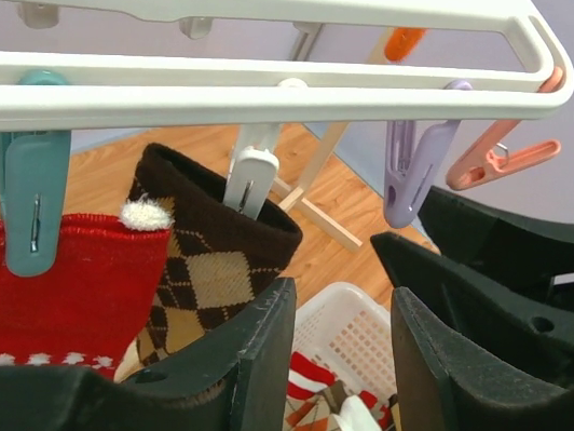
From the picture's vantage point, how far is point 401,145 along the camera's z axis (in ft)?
0.675

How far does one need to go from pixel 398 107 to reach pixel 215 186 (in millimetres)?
72

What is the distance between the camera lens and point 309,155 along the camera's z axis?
907 mm

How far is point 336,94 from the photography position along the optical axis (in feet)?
0.491

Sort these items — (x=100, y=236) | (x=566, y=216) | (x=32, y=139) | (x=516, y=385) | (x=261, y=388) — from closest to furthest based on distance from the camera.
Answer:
(x=516, y=385), (x=261, y=388), (x=32, y=139), (x=100, y=236), (x=566, y=216)

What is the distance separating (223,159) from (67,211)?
0.261 meters

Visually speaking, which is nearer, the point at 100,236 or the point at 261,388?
the point at 261,388

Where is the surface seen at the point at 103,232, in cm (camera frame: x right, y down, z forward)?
(-6.3, 0.6, 17.0)

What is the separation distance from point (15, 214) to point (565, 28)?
0.770 m

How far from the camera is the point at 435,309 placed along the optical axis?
20.2 cm

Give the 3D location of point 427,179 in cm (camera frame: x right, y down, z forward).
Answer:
(6.2, -1.6, 19.9)

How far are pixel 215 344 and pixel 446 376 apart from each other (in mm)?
45

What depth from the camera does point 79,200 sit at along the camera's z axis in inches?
25.52

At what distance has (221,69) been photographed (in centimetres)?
13.8

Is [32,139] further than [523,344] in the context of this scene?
No

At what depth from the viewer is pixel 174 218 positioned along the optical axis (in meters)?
0.179

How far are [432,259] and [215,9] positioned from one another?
12.9cm

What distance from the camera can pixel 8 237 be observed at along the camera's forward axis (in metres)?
0.151

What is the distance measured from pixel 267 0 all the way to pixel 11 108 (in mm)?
90

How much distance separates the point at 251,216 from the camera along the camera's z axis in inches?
7.02

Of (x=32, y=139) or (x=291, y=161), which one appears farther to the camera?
(x=291, y=161)

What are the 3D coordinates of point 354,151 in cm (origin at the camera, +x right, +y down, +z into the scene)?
(14.8, -13.7, 100.3)

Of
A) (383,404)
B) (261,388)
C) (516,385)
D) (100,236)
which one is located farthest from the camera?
(383,404)
